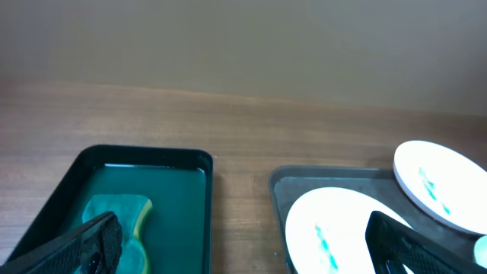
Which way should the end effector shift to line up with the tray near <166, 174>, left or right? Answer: left
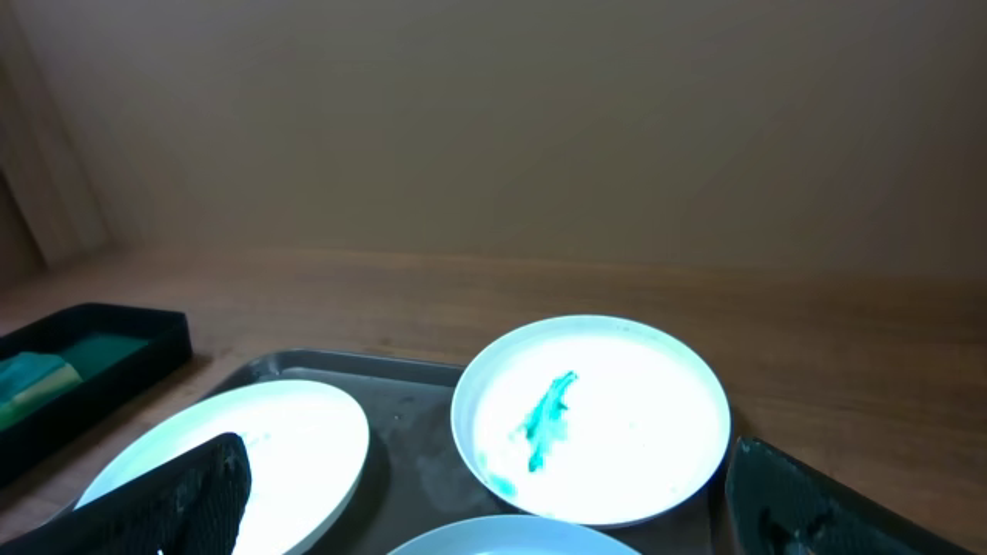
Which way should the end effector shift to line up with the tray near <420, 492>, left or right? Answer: left
